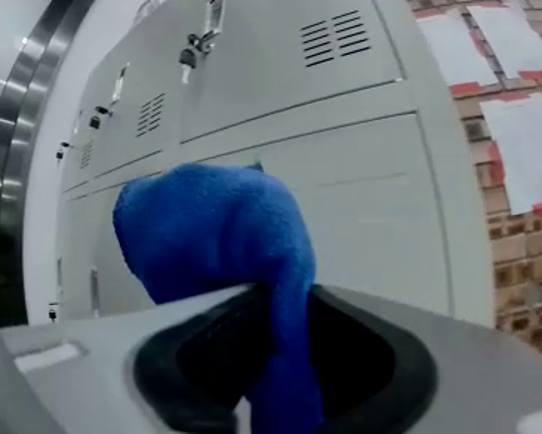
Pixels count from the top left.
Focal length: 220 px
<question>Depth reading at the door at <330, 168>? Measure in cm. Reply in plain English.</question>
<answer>Maybe 17.3 cm.</answer>
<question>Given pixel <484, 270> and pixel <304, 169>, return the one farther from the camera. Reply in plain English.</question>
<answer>Pixel <304, 169> is the more distant one.</answer>
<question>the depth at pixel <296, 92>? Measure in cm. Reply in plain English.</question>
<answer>Roughly 19.1 cm from the viewpoint.</answer>
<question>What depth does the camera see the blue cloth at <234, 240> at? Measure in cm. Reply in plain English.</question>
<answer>Somewhere near 10.7 cm.</answer>
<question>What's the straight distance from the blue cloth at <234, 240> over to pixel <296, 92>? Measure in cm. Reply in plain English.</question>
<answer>My estimate is 15.9 cm.</answer>
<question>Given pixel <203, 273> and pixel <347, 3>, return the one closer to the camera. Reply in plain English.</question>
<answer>Pixel <203, 273>, it seems.</answer>
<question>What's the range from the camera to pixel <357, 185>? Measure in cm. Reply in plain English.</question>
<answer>It's 16.2 cm away.</answer>
